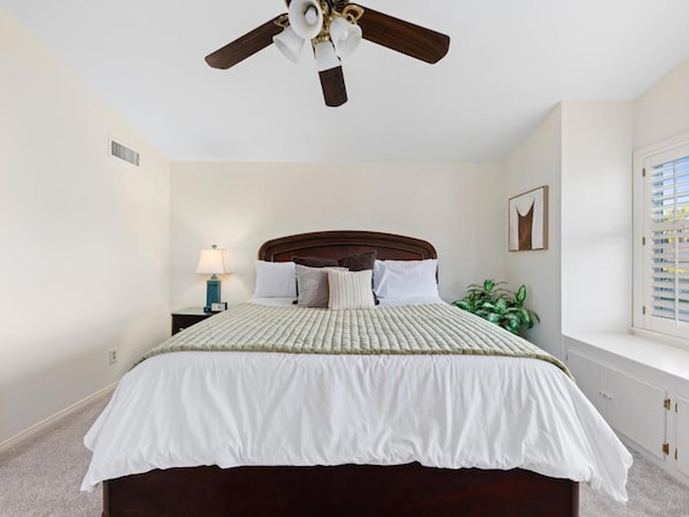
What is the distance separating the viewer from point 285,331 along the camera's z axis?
1925mm

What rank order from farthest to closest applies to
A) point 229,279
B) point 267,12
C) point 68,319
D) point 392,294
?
point 229,279, point 392,294, point 68,319, point 267,12

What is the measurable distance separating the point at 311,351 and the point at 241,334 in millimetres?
436

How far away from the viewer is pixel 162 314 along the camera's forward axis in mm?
3944

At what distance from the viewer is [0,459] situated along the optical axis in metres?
2.10

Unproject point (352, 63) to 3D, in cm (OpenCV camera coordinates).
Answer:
(6, -140, 262)

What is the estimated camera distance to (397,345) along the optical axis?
162 cm

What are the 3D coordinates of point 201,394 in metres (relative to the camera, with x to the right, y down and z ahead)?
(-0.57, 0.55, 1.47)

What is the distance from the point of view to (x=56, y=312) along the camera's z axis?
2599 millimetres

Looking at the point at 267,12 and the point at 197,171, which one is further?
the point at 197,171

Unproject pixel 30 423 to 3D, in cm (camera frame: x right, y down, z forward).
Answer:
(-203, 107, 238)

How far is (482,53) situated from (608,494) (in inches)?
100.0

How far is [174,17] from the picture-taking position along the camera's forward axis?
2283 millimetres

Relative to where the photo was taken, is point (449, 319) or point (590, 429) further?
point (449, 319)

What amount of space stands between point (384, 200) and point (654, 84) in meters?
2.36

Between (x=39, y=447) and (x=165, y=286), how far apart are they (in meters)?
1.96

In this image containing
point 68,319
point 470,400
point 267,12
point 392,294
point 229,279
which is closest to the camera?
point 470,400

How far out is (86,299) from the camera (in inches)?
113

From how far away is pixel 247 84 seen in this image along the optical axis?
2.84 m

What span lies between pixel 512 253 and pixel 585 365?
1.47 meters

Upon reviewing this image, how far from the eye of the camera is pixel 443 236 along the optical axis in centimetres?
401

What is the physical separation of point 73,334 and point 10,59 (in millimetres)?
1850

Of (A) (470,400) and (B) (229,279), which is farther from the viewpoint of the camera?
(B) (229,279)
